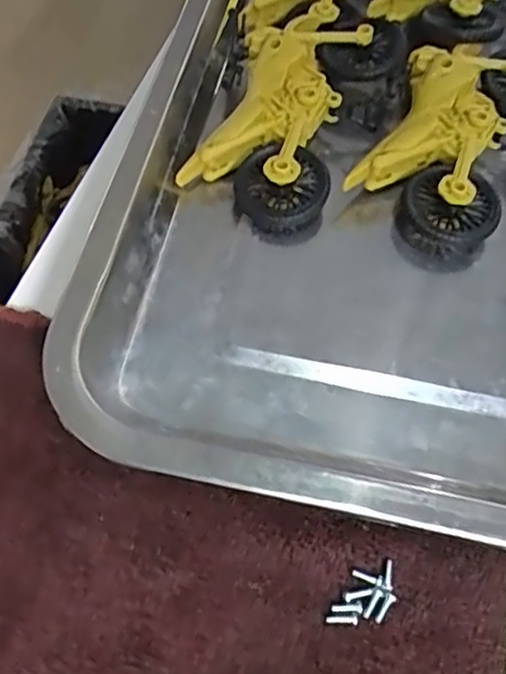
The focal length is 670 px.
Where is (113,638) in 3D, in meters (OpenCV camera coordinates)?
(-0.042, 0.091, 0.201)

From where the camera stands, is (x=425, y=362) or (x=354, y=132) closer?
(x=425, y=362)

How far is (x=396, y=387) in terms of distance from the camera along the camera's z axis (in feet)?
0.78

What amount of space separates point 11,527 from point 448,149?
22.0 cm

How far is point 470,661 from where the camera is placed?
0.650ft

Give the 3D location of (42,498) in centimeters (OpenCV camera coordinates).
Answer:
(-7.0, 5.4, 22.1)

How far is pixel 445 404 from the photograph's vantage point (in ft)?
0.78

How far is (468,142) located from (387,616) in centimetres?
18.6

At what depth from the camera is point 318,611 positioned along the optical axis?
8.10 inches

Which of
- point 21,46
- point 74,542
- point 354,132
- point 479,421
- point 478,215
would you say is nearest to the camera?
point 74,542

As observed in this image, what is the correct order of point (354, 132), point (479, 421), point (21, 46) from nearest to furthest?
point (479, 421), point (354, 132), point (21, 46)

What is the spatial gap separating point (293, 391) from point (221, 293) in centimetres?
4.8

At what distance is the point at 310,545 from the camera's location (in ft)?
0.70

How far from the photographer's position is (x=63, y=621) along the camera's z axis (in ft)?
0.66

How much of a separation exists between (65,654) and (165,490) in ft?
0.18

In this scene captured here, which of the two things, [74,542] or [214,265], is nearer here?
[74,542]

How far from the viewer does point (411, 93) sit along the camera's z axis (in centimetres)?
29.6

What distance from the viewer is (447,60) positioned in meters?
0.29

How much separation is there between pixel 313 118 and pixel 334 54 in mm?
40

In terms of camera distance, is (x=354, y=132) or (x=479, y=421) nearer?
(x=479, y=421)

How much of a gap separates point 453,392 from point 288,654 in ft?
0.34

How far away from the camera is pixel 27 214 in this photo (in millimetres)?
834

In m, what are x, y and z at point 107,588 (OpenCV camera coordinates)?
(-0.045, 0.078, 0.208)
